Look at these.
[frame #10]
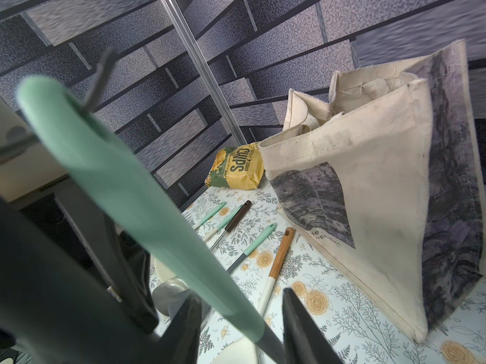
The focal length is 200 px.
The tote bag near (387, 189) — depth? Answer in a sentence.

I'd say 24 centimetres.

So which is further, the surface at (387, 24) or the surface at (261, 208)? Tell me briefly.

the surface at (261, 208)

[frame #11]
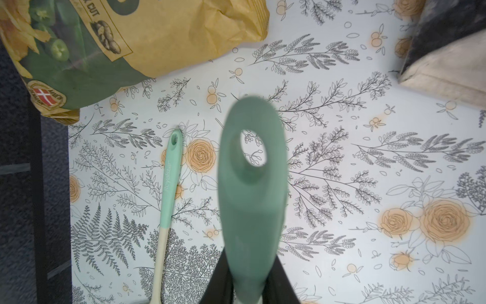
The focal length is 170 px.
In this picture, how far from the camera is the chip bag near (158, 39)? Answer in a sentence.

I'd estimate 15 centimetres.

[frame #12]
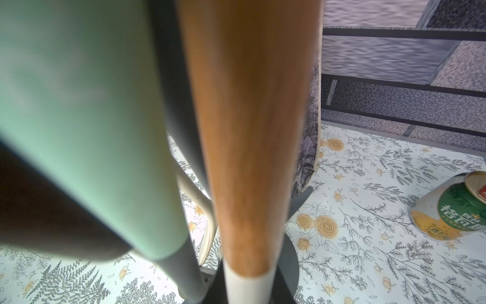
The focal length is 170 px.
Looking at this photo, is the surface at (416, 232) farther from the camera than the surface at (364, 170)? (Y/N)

N

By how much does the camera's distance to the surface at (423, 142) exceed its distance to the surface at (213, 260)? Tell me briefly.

Looks like 11 centimetres.

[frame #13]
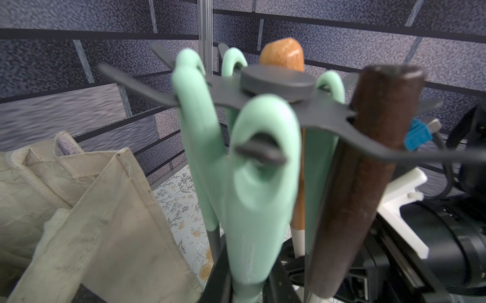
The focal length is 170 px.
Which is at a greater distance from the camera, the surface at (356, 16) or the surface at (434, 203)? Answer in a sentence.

The surface at (356, 16) is the more distant one.

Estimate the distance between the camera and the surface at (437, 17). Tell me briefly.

Roughly 33 centimetres.

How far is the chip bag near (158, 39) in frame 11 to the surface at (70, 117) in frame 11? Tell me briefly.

Straight line: 13 centimetres.

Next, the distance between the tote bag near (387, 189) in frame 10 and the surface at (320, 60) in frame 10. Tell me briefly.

Looks like 37 centimetres.

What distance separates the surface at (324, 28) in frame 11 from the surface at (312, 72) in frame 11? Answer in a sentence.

The distance is about 4 centimetres.

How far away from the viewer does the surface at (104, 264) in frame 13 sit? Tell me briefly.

Depth: 18 centimetres.

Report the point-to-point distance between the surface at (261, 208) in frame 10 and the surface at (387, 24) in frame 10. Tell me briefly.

Estimated: 47 centimetres.

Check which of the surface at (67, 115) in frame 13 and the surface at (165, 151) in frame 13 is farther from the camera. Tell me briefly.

Probably the surface at (165, 151) in frame 13.

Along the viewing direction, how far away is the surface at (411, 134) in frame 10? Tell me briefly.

Roughly 19 centimetres.

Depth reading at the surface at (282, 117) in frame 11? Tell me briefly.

Looks like 19 centimetres.

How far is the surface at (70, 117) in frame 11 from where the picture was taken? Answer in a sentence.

The surface at (70, 117) in frame 11 sits about 19 centimetres away.

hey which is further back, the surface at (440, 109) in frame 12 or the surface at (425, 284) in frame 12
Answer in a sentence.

The surface at (440, 109) in frame 12 is deeper.

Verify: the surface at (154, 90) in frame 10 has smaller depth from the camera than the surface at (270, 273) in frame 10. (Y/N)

N

